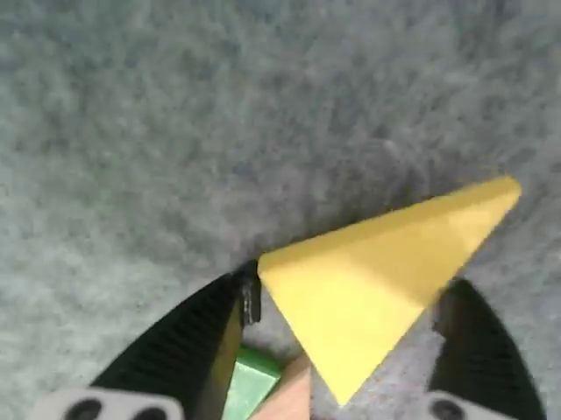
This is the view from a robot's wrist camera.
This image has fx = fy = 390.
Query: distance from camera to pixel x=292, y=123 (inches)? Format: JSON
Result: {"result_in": 3.8}
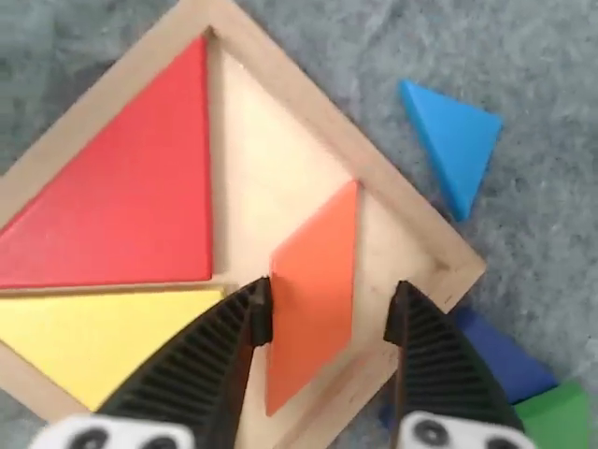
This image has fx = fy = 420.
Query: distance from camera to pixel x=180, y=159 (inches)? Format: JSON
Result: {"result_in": 4.9}
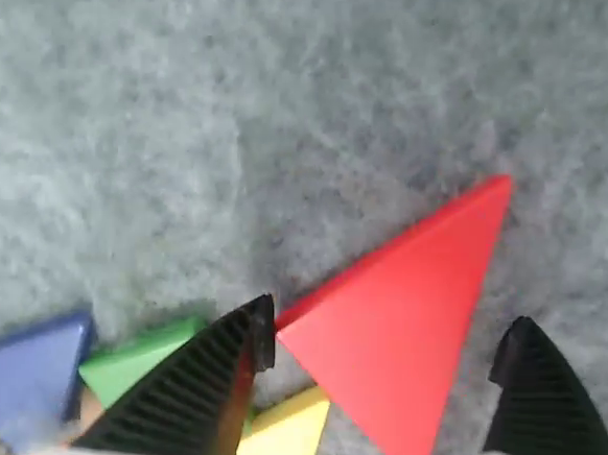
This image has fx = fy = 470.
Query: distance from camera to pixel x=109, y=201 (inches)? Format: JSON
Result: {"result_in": 4.6}
